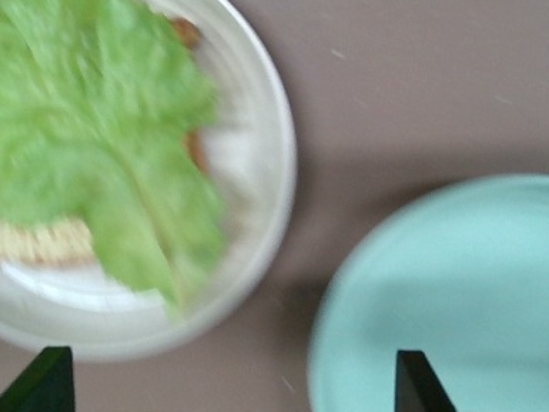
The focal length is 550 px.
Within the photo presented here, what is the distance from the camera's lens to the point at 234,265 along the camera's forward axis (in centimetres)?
27.1

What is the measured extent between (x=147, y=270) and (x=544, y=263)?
19.6 centimetres

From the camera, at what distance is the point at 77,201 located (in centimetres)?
23.7

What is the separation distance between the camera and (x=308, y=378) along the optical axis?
30.5cm

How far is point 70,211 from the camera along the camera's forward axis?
23.5 centimetres

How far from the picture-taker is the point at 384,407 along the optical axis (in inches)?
11.81

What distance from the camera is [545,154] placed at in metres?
0.275

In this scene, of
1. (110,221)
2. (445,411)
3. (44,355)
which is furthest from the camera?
(110,221)

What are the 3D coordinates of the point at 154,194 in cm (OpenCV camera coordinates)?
(-5.5, -0.6, 25.3)

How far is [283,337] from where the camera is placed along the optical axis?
0.301m

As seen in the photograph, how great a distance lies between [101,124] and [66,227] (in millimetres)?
51

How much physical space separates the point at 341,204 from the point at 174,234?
8.6cm

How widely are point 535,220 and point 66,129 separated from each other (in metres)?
0.228

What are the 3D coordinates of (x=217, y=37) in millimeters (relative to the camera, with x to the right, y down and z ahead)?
(-27, -80, 256)

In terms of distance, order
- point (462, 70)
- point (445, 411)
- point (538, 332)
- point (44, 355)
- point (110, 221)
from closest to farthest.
1. point (445, 411)
2. point (44, 355)
3. point (110, 221)
4. point (462, 70)
5. point (538, 332)

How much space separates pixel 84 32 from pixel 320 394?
0.204 meters

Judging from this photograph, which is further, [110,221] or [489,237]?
[489,237]

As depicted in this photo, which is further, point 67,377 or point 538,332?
point 538,332

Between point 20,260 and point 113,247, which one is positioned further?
point 20,260

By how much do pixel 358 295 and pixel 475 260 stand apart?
0.204 ft

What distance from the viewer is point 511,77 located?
26.8 centimetres

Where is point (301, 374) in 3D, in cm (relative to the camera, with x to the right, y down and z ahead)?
(1.5, 9.0, 30.5)

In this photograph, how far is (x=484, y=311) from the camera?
0.949ft
